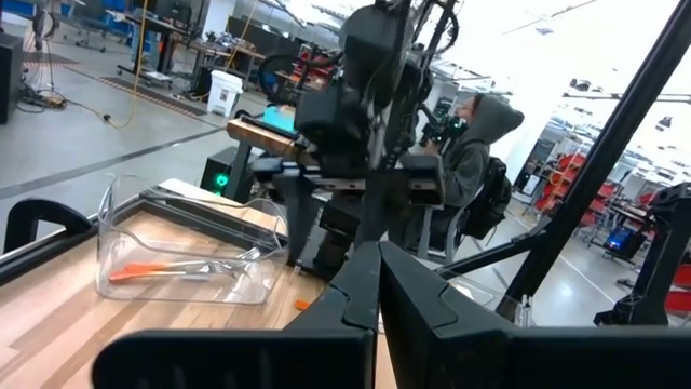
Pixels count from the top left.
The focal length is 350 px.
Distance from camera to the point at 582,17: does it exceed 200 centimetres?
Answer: yes
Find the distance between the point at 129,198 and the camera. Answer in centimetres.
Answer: 63.9 centimetres
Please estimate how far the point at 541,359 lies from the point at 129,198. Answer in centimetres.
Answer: 73.7 centimetres
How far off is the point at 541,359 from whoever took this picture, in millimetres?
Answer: 36 millimetres
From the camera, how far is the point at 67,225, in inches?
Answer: 19.6 inches
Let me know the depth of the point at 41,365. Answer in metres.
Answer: 0.335 metres
